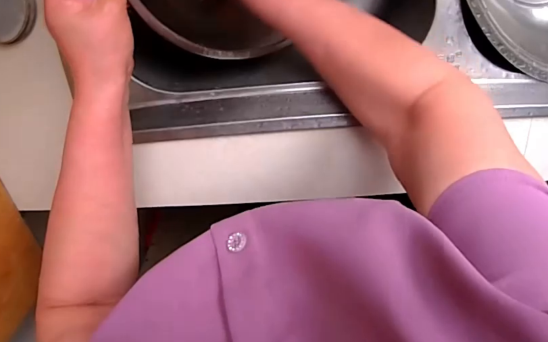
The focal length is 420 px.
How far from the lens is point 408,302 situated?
0.174 m

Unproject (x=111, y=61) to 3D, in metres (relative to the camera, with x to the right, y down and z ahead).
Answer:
(-0.121, -0.082, 0.285)

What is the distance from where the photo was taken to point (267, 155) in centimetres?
43.5

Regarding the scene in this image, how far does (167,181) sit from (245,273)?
22.6cm

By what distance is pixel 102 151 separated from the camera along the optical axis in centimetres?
30.5

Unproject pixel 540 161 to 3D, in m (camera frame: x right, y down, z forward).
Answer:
(0.322, -0.011, 0.425)

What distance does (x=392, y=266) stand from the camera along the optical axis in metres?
0.191

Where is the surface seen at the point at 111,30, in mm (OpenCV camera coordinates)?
(-119, -104, 276)

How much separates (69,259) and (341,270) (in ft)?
0.750

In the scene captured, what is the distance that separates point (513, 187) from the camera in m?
0.203

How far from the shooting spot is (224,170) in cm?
44.4

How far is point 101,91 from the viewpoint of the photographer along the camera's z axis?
0.956ft

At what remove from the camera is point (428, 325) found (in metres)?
0.161

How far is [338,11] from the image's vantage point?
34.0cm
